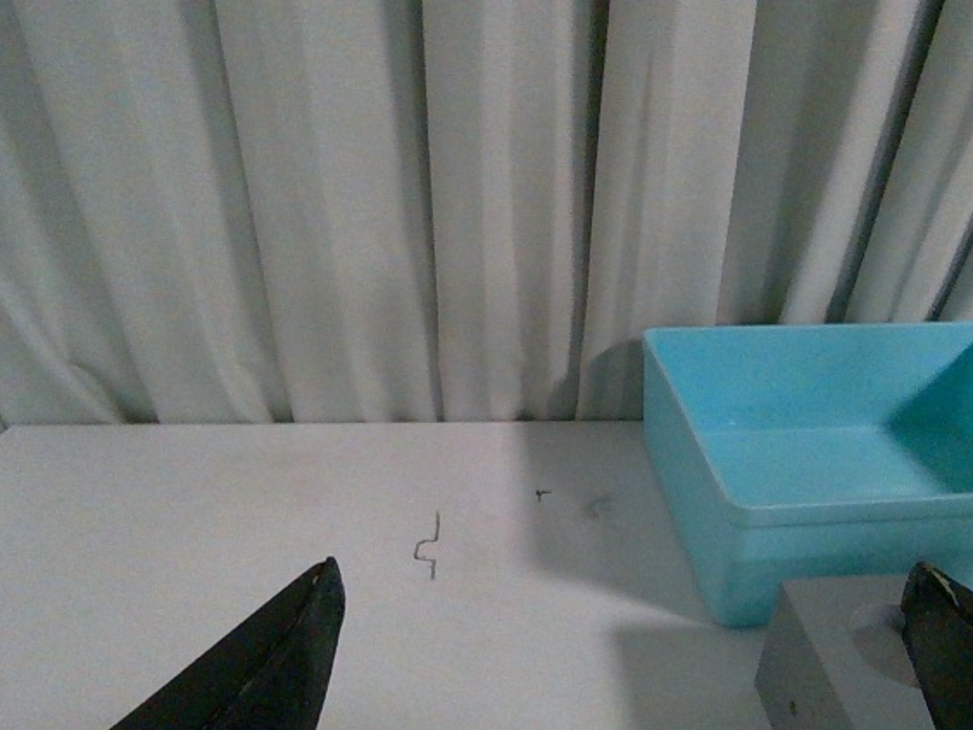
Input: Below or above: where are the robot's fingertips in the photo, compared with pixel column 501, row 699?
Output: above
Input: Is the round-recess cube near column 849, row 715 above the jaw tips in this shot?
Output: no
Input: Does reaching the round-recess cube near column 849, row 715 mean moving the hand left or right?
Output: right
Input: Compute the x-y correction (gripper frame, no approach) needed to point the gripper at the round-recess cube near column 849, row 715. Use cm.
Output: right by 11.7cm, down by 17.7cm
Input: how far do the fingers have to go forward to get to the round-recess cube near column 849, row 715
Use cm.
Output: 10.8cm
